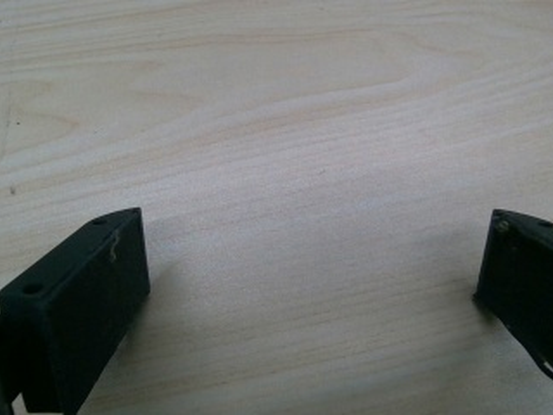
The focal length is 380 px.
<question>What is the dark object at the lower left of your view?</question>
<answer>It is one of my gripper's fingers.</answer>
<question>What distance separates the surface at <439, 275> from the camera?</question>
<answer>0.111 m</answer>
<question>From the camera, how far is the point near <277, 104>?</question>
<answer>0.139 m</answer>
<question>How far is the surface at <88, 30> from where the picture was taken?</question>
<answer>0.158 m</answer>
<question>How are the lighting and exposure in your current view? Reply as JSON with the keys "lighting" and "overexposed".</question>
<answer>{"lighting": "dim and soft", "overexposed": false}</answer>
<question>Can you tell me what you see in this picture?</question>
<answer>I see the two dark fingers of my gripper, spread apart over a pale wood-grain surface with nothing lying between them.</answer>
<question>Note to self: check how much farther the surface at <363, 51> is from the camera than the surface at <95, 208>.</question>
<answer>0.028 m</answer>
